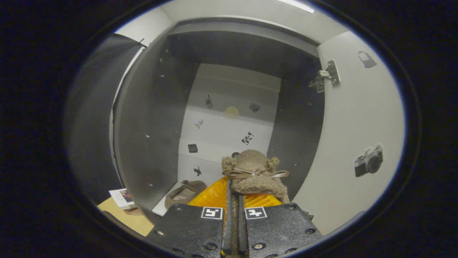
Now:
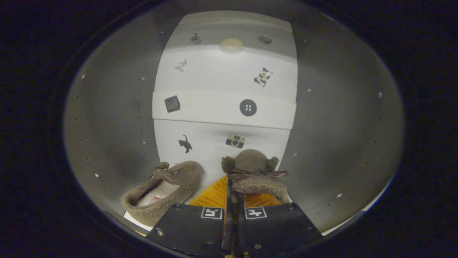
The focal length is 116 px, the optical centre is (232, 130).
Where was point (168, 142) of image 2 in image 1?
[187, 170]
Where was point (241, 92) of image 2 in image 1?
[233, 147]
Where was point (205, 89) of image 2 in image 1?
[213, 143]
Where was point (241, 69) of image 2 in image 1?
[235, 133]
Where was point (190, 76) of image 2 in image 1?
[204, 134]
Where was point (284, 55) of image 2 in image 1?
[265, 120]
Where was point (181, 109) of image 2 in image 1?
[197, 152]
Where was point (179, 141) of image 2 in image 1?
[194, 169]
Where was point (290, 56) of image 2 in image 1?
[269, 120]
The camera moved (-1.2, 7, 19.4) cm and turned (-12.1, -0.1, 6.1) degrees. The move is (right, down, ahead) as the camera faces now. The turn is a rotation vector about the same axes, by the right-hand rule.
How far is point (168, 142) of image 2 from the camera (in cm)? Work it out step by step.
Same point in image 1: (187, 170)
Lens distortion: too large to triangulate
Depth: about 24.7 cm
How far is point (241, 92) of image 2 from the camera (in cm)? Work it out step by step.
Same point in image 1: (233, 147)
Lens distortion: too large to triangulate
Depth: about 22.4 cm
